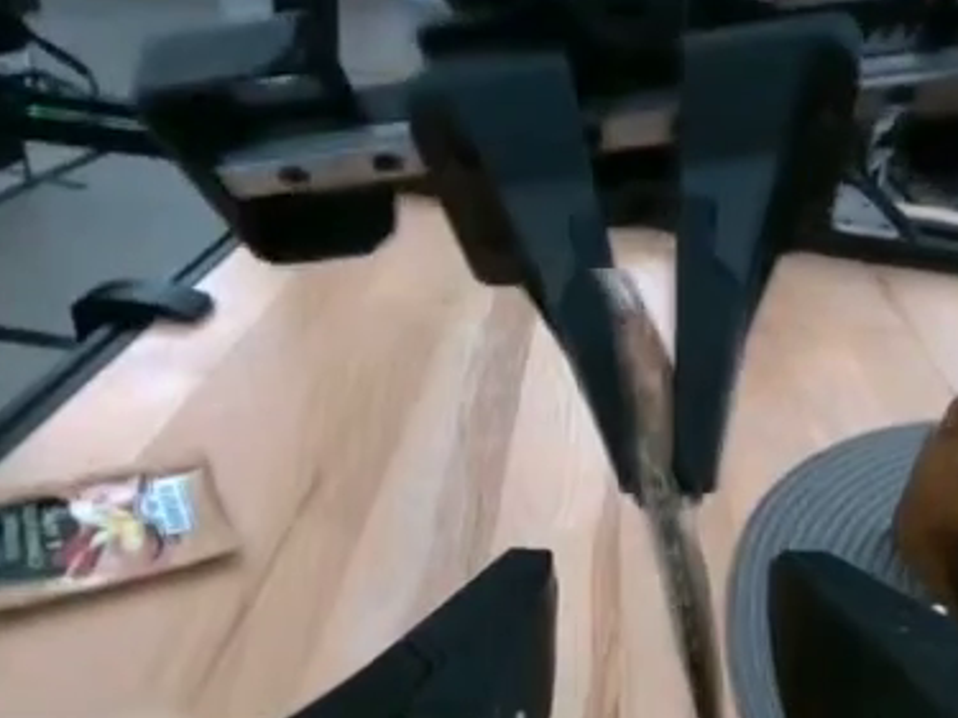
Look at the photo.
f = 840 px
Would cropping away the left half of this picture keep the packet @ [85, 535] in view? no
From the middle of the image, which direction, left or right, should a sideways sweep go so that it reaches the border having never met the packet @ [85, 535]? right
